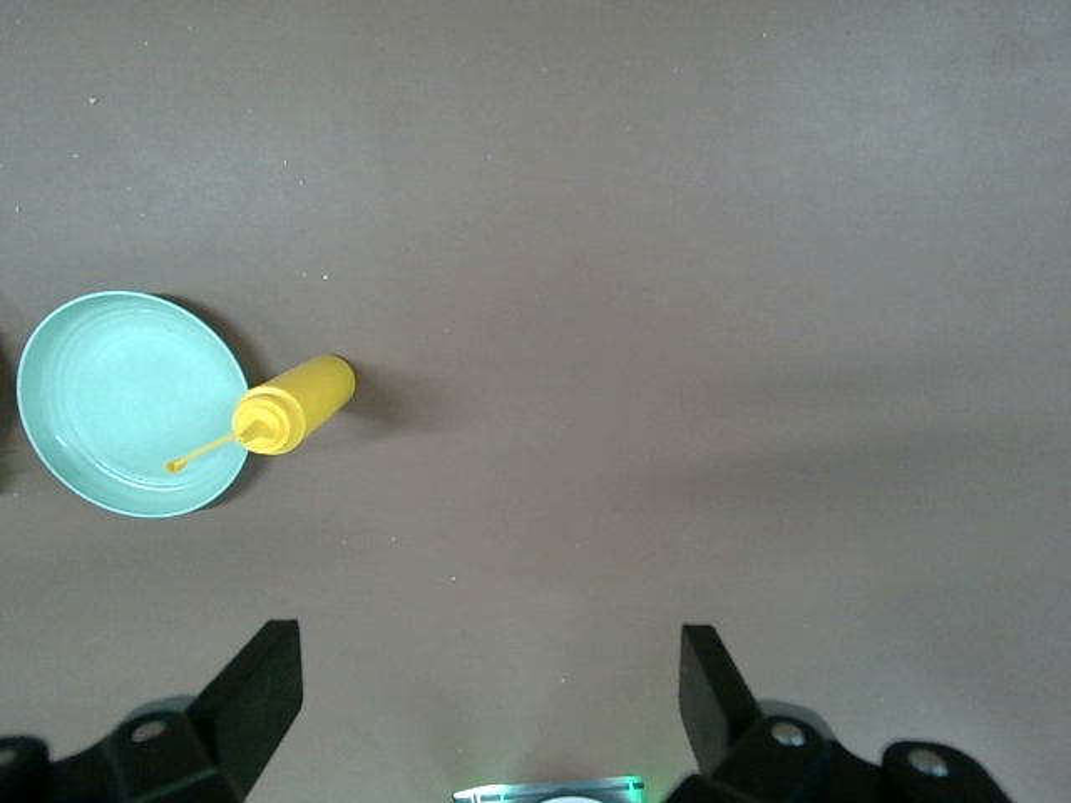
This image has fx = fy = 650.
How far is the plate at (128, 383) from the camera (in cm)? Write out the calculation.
Physical span: about 19.5 cm
Opposite edges: (132, 293), (132, 514)
Span in the image = 514 - 293 = 221 px
Distance = focal length * physical span / span in the image = 650 * 19.5 / 221 = 57.4 cm
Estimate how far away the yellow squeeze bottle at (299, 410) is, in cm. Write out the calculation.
Physical span: about 4.2 cm
Opposite edges: (273, 380), (315, 428)
Span in the image = sqrt((315 - 273)^2 + (428 - 380)^2) = 64 px
Distance = focal length * physical span / span in the image = 650 * 4.2 / 64 = 42.7 cm
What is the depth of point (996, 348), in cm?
55.7
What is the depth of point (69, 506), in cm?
59.4
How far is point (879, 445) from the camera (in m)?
0.578
